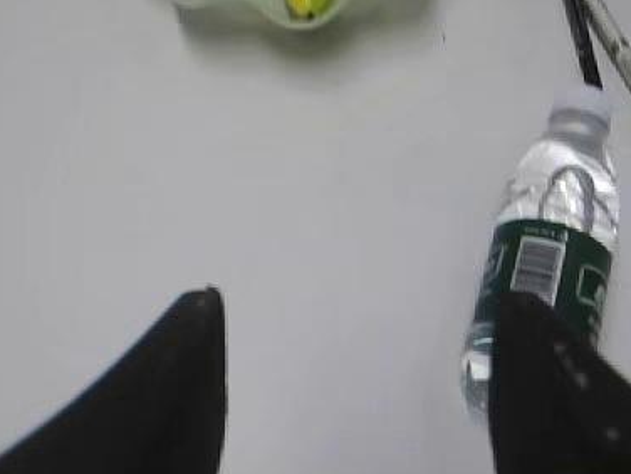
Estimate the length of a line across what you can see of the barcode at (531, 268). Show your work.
Real size ≈ 1.9 cm
Opposite edges: (516, 265), (557, 274)
Apparent size = √((557 - 516)² + (274 - 265)²) = 42 px
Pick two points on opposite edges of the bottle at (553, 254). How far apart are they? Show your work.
Real size ≈ 5.6 cm
Opposite edges: (493, 239), (610, 269)
Apparent size = √((610 - 493)² + (269 - 239)²) = 121 px
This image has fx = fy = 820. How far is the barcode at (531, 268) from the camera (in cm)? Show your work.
Distance = focal length · real size / apparent size = 820 · 1.9 / 42 = 37.1 cm
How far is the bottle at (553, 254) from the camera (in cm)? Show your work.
Distance = focal length · real size / apparent size = 820 · 5.6 / 121 = 38.0 cm
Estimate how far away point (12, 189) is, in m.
0.466
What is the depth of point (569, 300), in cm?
37.7
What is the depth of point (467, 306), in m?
0.431
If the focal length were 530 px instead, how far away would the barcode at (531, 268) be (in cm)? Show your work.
Distance = focal length · real size / apparent size = 530 · 1.9 / 42 = 24.0 cm
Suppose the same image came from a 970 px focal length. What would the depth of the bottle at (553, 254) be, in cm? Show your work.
Distance = focal length · real size / apparent size = 970 · 5.6 / 121 = 44.9 cm
